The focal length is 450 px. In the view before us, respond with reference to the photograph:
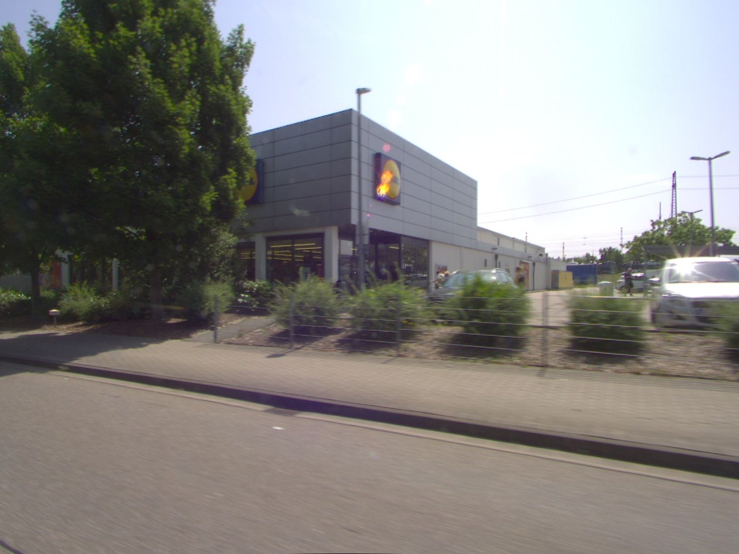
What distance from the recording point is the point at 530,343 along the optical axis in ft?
28.1

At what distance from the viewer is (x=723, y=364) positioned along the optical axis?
269 inches

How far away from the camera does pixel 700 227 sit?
38.4 meters

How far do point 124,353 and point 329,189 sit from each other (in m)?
11.5

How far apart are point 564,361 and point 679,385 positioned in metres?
1.61

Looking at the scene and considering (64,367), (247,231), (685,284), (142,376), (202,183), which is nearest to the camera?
(142,376)

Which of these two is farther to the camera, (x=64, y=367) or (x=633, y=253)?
(x=633, y=253)

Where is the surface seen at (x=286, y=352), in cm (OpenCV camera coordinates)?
(-172, 150, 922)

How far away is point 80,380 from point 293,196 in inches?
546

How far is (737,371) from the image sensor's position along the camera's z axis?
646 centimetres

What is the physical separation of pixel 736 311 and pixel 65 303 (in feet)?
62.2

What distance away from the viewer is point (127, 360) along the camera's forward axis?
8593 mm

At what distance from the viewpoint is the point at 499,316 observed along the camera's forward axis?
8463 mm

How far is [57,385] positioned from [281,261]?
19.8 m

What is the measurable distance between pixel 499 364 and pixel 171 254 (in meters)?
9.77

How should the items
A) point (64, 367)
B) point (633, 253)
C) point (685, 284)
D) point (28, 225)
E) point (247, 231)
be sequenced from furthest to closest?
point (633, 253) → point (247, 231) → point (28, 225) → point (685, 284) → point (64, 367)

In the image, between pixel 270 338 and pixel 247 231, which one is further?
pixel 247 231

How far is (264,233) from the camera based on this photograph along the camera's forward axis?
2120 cm

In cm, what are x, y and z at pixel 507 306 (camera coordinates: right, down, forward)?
(257, 53, 862)

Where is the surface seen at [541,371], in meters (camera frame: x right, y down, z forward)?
(2.61, 1.40, 7.06)

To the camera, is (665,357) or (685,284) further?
(685,284)

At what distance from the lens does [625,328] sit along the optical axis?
24.3 feet

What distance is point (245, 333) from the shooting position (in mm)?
11254
